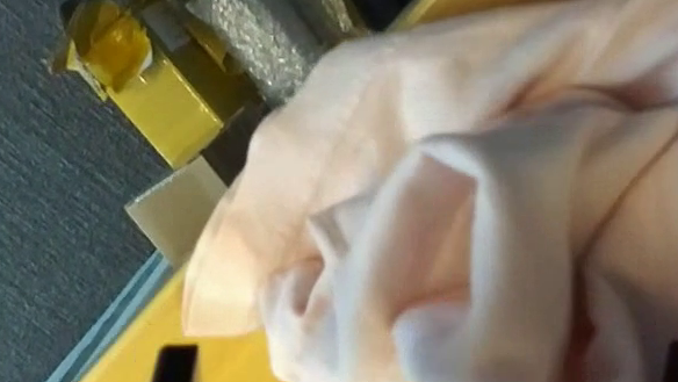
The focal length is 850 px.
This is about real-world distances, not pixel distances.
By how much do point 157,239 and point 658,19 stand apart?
487 millimetres

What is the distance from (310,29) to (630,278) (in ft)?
1.776

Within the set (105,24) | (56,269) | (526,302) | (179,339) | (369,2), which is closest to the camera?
(526,302)

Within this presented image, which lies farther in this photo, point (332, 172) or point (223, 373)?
point (223, 373)

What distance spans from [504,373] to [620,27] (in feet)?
0.282

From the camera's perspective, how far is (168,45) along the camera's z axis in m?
0.678

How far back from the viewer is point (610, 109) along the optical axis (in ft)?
0.633

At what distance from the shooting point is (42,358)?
1.268m

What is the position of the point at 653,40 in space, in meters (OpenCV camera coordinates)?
(0.069, -0.033, 0.199)

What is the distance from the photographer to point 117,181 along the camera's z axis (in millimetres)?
1128

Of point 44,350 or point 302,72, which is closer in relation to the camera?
point 302,72

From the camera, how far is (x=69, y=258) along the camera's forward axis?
1192 mm

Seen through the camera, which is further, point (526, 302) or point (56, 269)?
point (56, 269)

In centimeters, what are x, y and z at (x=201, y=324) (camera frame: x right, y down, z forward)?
(-4.3, 4.2, 26.2)

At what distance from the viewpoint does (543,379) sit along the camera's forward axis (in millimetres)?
168

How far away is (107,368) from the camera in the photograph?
300 mm

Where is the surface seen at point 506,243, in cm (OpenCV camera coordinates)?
(3.3, 1.1, 17.0)

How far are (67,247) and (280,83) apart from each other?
62.3cm

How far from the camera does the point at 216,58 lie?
0.704 m

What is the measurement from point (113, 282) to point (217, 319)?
3.219 feet

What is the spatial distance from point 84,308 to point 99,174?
22.1cm

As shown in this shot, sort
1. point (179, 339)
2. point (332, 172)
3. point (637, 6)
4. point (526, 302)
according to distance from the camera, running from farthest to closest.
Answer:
point (179, 339) > point (332, 172) > point (637, 6) > point (526, 302)

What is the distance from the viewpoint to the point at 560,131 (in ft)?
0.603
